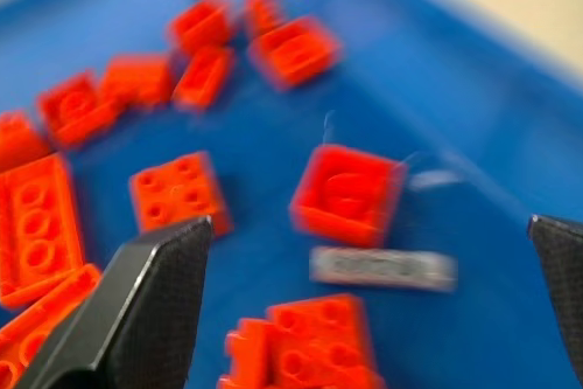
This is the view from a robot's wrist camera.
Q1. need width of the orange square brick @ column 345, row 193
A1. 4 cm

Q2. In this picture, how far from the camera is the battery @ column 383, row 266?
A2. 17 cm

